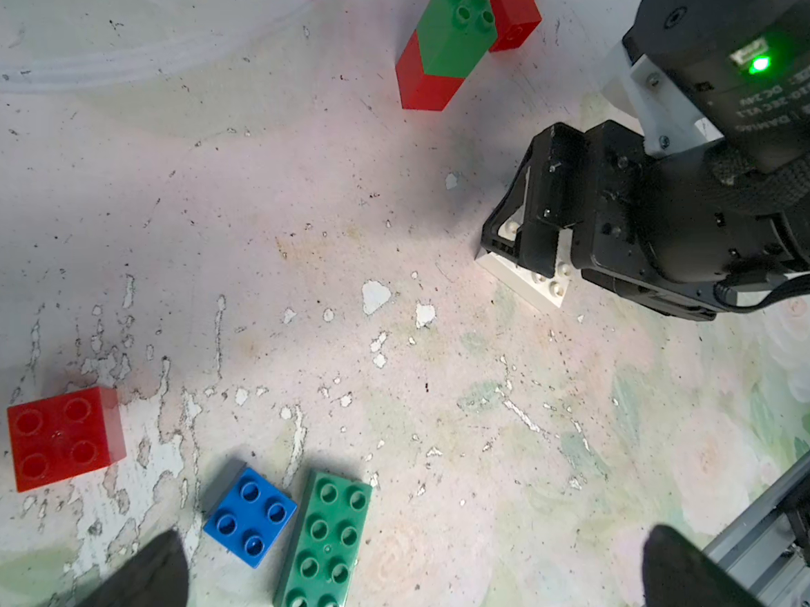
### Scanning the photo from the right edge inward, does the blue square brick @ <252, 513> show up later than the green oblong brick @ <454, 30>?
yes

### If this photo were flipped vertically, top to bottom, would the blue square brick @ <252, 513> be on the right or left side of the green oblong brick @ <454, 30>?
left

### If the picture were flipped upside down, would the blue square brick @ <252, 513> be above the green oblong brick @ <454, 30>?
yes

